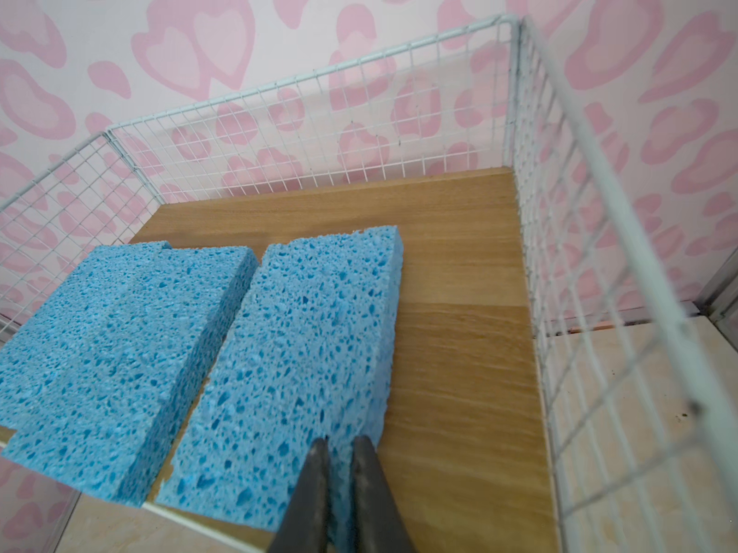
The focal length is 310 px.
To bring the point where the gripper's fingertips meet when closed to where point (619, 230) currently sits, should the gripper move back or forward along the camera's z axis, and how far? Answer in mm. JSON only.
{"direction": "back", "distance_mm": 32}

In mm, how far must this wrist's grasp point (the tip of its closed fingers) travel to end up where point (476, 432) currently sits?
48

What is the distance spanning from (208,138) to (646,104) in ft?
1.468

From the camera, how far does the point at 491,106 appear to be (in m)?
0.324

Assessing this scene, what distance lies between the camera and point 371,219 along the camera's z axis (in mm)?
187

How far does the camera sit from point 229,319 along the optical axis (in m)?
0.161

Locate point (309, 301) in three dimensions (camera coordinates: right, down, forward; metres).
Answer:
(-0.027, 0.011, 0.137)

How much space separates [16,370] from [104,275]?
0.066 metres

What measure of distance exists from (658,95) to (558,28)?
0.129 meters

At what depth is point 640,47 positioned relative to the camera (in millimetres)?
297

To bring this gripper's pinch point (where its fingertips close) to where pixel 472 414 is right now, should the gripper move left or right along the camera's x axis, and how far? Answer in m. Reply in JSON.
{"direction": "right", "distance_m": 0.046}

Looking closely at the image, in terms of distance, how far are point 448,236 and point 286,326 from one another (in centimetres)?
9.3

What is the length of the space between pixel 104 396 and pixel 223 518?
0.089 m

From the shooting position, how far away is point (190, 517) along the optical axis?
0.348ft

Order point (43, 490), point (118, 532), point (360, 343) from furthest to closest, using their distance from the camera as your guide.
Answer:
1. point (43, 490)
2. point (118, 532)
3. point (360, 343)

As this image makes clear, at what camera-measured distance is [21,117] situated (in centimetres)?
29.8

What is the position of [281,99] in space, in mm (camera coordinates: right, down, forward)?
(-90, -168, 307)

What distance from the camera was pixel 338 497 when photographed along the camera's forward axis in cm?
8.7

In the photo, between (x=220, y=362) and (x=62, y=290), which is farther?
(x=62, y=290)

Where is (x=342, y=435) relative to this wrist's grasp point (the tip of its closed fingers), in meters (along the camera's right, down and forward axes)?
(0.001, -0.003, 0.005)

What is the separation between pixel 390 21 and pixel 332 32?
51 mm

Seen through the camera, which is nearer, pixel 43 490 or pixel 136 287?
pixel 136 287

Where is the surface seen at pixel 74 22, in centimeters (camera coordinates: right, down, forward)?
(-26.1, -21.2, 25.1)

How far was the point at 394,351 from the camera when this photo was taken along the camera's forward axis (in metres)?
0.131

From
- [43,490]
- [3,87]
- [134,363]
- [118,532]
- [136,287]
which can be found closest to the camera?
[134,363]

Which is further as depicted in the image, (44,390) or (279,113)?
(279,113)

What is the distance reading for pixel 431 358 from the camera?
0.126 metres
